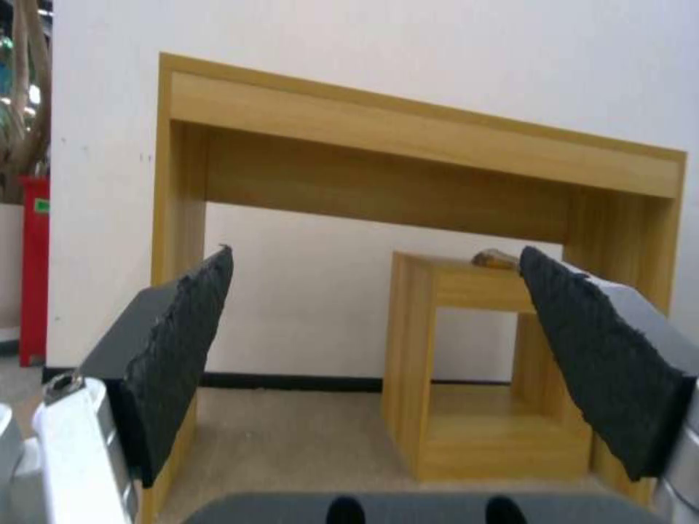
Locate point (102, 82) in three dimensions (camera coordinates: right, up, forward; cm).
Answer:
(-88.7, 49.5, 124.5)

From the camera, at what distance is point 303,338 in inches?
56.76

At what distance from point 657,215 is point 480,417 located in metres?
0.694

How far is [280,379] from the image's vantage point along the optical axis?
1.428m

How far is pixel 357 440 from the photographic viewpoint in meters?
1.151

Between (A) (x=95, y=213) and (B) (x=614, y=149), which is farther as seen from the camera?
(A) (x=95, y=213)

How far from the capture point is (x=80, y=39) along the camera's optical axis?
4.014 ft

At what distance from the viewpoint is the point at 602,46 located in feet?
5.204

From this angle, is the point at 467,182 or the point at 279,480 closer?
the point at 279,480

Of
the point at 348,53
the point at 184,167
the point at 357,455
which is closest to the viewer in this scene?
the point at 184,167

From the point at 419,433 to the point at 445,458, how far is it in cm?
10.7

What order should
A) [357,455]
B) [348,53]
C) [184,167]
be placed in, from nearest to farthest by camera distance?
[184,167] → [357,455] → [348,53]

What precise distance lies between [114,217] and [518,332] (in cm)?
161.2

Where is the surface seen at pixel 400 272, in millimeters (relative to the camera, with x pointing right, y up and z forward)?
(189, -23, 1232)

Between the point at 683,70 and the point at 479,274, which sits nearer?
the point at 479,274

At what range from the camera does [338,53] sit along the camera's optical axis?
1387 millimetres

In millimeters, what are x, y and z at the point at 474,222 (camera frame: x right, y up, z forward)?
(454, 112, 1236)

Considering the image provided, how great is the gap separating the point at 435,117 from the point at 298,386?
0.981 meters

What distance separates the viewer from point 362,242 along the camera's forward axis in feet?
4.833

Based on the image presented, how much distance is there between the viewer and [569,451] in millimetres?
1086

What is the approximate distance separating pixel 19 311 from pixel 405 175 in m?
1.622

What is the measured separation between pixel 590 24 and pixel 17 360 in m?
2.725

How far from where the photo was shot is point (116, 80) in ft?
4.109
